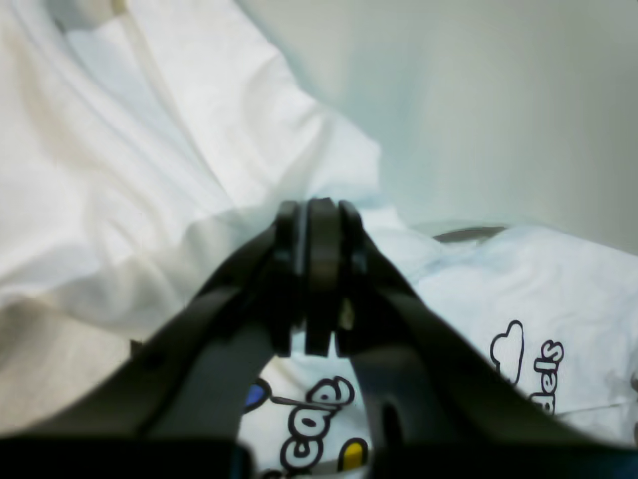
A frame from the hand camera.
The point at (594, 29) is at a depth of 306 mm.
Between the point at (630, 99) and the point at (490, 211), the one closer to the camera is the point at (490, 211).
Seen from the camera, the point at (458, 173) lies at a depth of 225 mm.
